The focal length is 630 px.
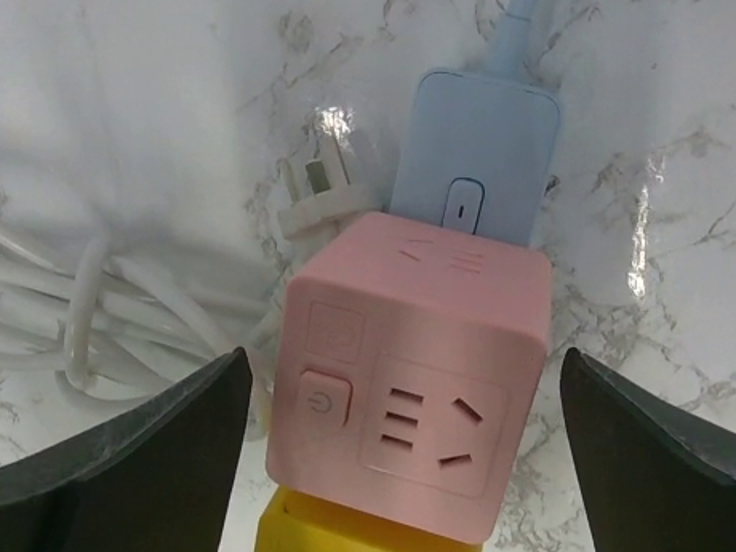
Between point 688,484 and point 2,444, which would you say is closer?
point 688,484

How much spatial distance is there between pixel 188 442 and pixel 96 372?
153mm

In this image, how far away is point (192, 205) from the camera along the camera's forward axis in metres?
0.241

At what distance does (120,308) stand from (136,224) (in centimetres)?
4.4

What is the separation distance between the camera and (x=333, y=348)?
5.61 inches

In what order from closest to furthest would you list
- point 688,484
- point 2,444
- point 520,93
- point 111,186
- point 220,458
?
point 688,484 → point 220,458 → point 520,93 → point 111,186 → point 2,444

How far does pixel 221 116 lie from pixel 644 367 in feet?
0.569

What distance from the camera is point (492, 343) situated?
0.132 metres

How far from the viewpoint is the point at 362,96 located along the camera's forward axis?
21.1 centimetres

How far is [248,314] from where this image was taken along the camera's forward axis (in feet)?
0.814

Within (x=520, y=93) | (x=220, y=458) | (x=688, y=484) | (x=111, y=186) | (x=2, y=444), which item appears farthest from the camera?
(x=2, y=444)

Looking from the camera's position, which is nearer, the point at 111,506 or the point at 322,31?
the point at 111,506

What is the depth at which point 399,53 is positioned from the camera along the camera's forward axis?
8.01 inches

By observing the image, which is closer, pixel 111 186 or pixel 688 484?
pixel 688 484

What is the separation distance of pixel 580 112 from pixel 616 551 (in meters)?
0.134

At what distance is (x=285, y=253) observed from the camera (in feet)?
0.776

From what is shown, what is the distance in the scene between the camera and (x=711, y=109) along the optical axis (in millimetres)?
182

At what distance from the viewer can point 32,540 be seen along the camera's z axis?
0.218 feet

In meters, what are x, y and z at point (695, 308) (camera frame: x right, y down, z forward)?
(0.109, 0.011, 0.200)

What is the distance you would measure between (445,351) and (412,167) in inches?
2.96

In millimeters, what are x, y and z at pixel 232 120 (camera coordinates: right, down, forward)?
(-48, -55, 227)

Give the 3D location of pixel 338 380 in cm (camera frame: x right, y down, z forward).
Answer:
(-0.7, 2.4, 14.4)

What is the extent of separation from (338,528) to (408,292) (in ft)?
0.218
